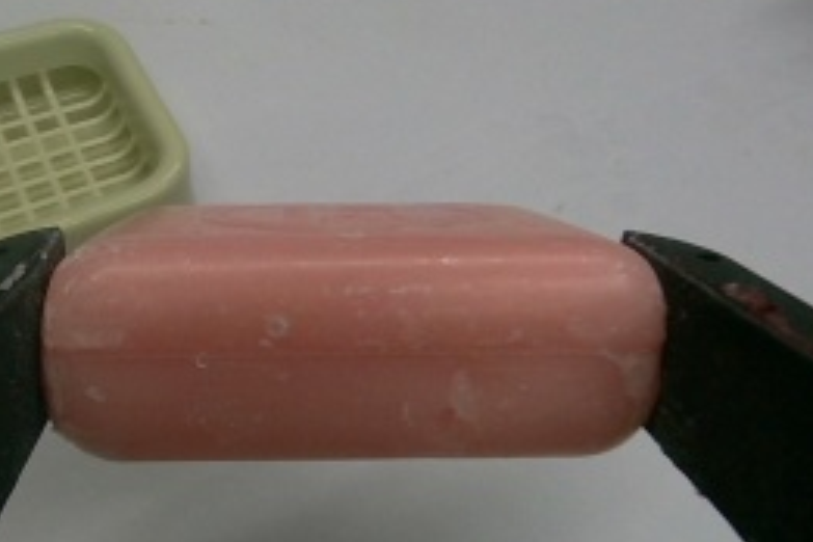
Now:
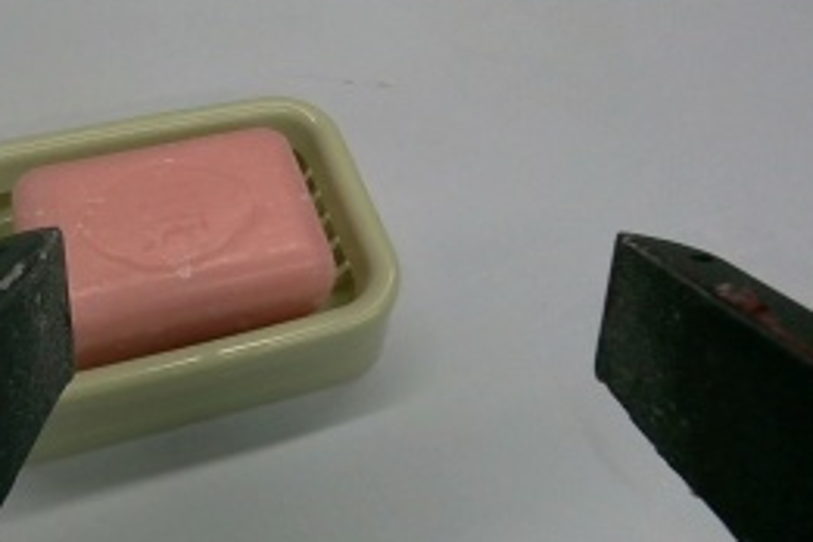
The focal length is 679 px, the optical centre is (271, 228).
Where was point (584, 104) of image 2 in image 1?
[399, 26]
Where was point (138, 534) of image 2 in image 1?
out of view
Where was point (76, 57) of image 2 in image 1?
out of view
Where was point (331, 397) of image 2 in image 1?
hidden
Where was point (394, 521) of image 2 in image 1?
hidden
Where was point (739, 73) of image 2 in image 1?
out of view
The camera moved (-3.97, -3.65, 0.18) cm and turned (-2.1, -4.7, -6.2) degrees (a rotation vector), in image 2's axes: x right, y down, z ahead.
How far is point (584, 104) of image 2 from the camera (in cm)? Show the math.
Same point in image 1: (399, 26)
Lens distortion: small
Without the rotation = (399, 26) rotated by (2.1, 4.7, 6.2) degrees = (483, 13)
Parallax in x = 483 - 584 = -101 px
Pixels from centre = 483 - 271 = 212 px
Depth = (focal length * move right - pixels from centre * move ahead) / parallax = (679 * (-3.97) - 212 * 0.18) / (-101) = (-2695.63 - 38.16) / (-101) = -2733.79 / (-101) = 27.1 cm
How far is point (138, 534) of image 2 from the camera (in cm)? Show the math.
Same point in image 1: out of view, so can't triangulate
Depth by eye ~ 17.0 cm
